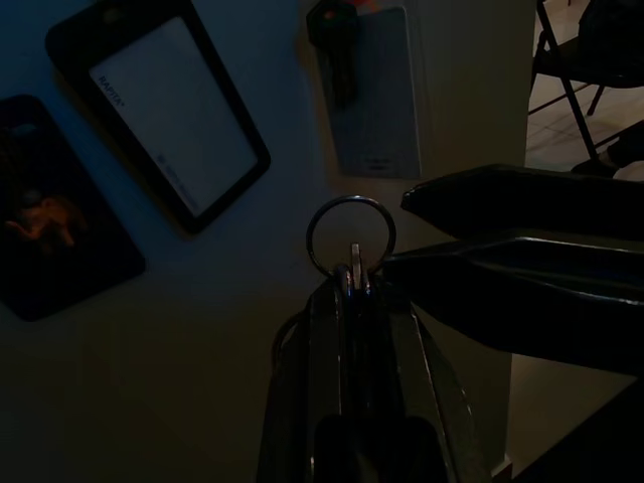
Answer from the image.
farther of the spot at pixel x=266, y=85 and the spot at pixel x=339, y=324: The spot at pixel x=266, y=85.
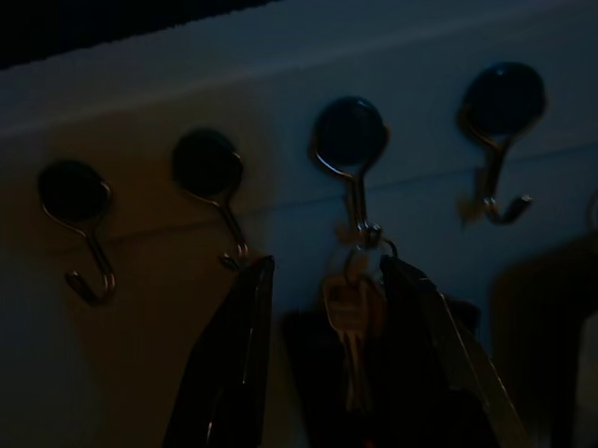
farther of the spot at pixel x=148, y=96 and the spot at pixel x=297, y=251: The spot at pixel x=297, y=251.
